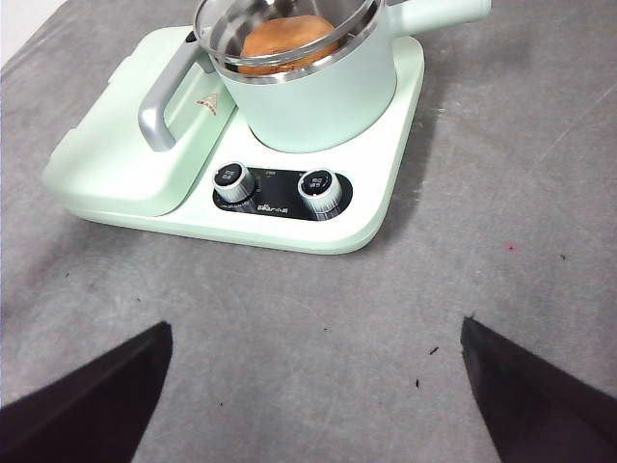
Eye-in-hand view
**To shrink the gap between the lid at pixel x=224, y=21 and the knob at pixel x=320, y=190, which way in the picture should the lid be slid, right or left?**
Right

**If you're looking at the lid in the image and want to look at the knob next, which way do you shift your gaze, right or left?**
Right

